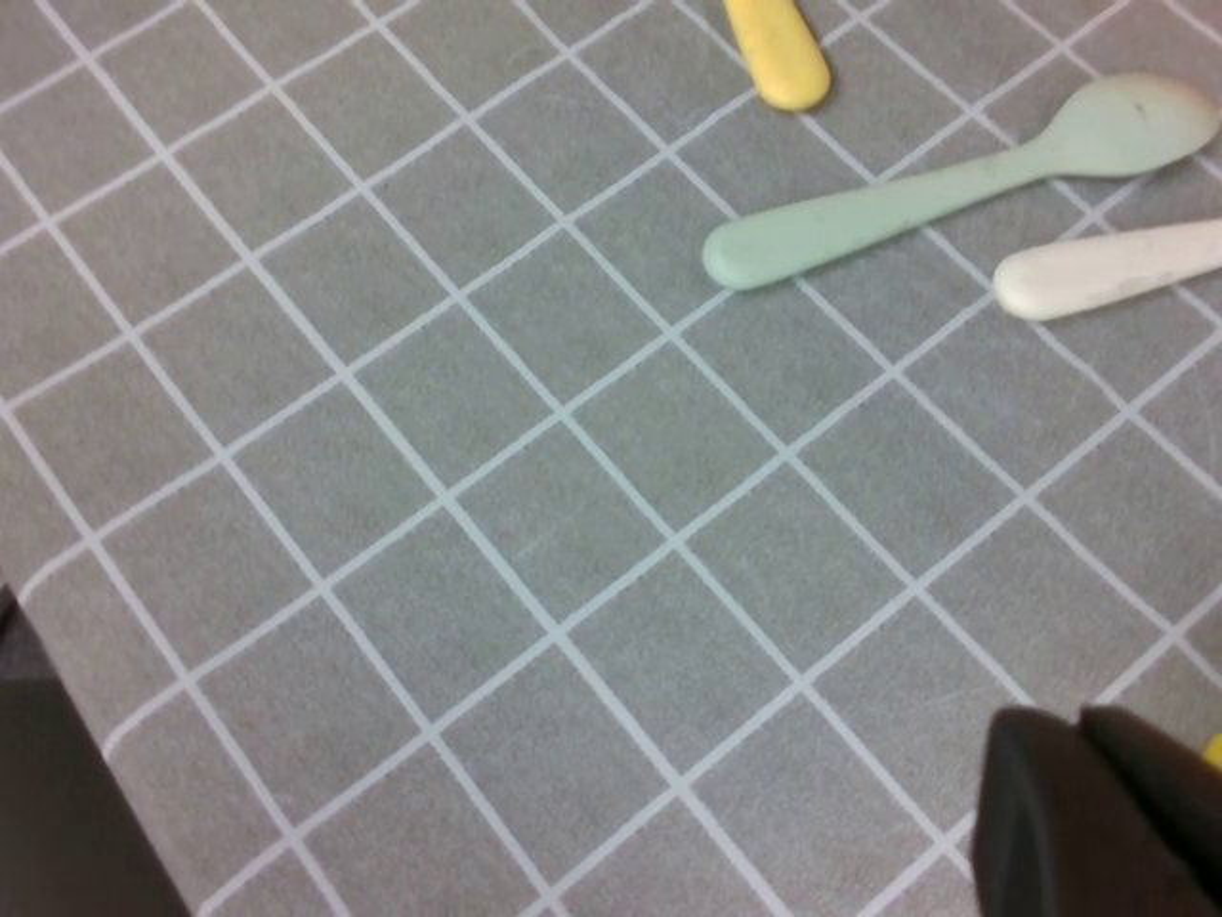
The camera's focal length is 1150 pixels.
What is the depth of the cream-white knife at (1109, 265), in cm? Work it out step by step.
Physical size ≈ 1.9 cm
Opposite edges: (1102, 236), (1118, 301)
Size in the image = √((1118 - 1102)² + (301 - 236)²) = 67 px
Distance = focal length · physical size / size in the image = 1150 · 1.9 / 67 = 32.6 cm
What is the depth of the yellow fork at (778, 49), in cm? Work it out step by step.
Physical size ≈ 2.3 cm
Opposite edges: (745, 64), (812, 35)
Size in the image = √((812 - 745)² + (64 - 35)²) = 73 px
Distance = focal length · physical size / size in the image = 1150 · 2.3 / 73 = 36.2 cm
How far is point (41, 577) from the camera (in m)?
0.30
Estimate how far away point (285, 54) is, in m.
0.37
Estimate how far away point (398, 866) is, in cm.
27.5
